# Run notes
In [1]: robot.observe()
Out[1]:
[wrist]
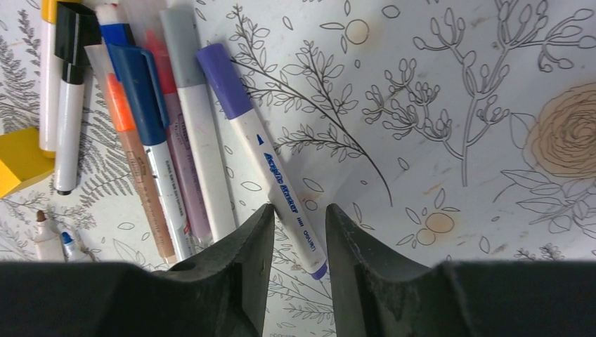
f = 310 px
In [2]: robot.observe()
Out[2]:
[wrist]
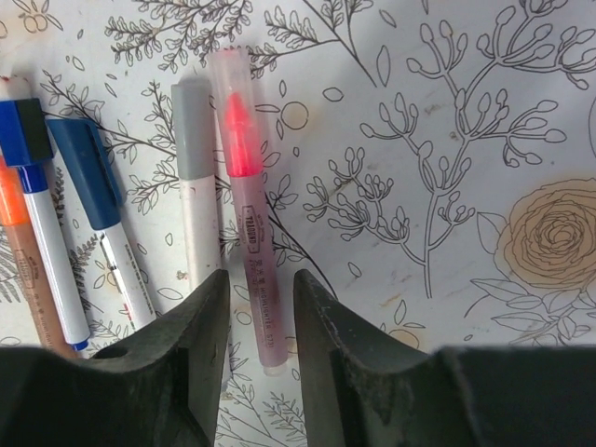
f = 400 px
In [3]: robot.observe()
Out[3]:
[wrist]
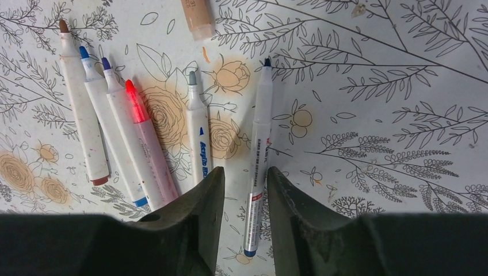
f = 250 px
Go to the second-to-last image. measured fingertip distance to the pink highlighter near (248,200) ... 3 cm
